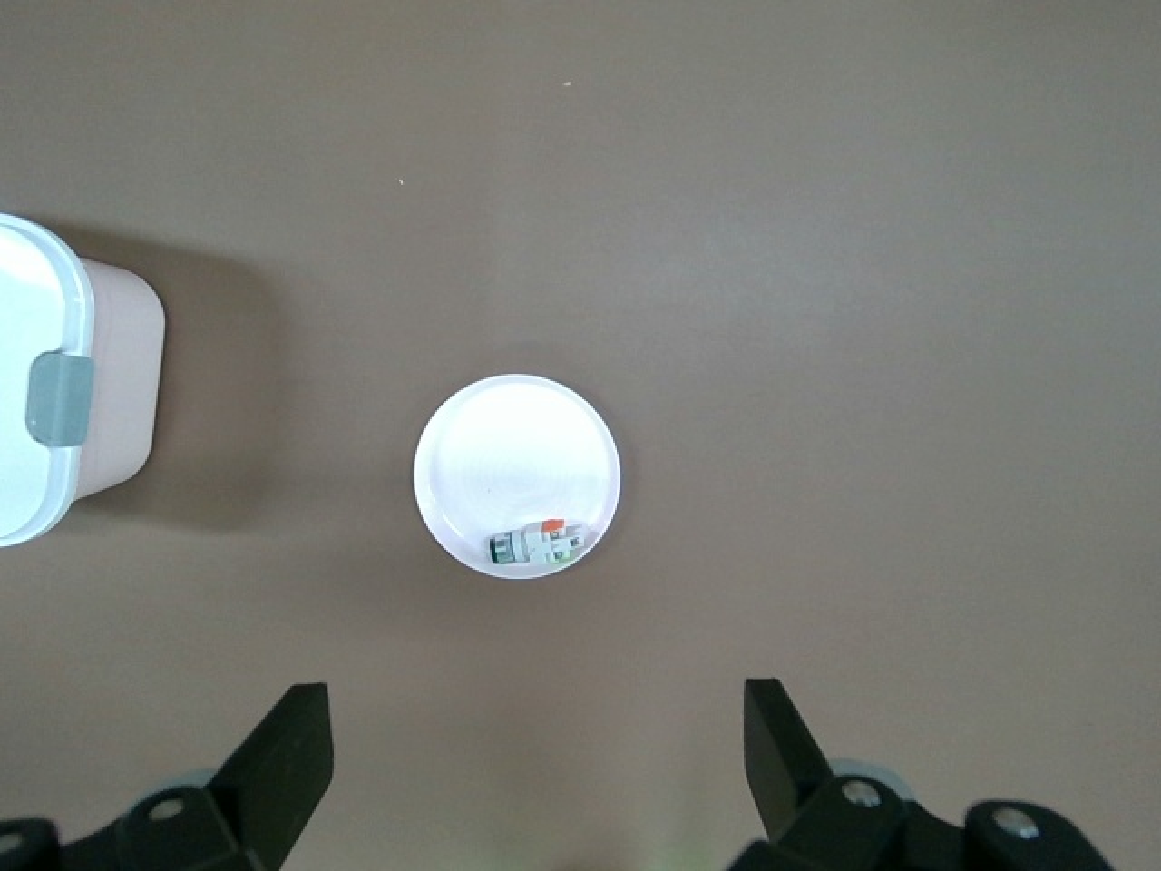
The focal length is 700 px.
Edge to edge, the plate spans 184 mm.
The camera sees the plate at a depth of 637 mm.
